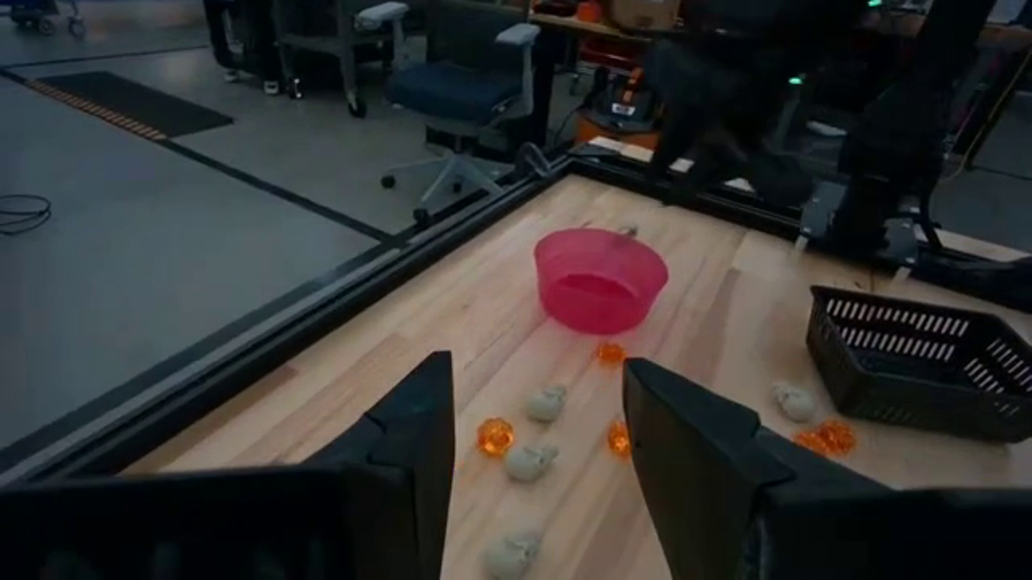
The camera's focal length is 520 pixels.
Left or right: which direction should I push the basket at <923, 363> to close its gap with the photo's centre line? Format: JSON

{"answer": "left"}

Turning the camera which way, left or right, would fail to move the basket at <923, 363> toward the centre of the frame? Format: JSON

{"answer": "left"}

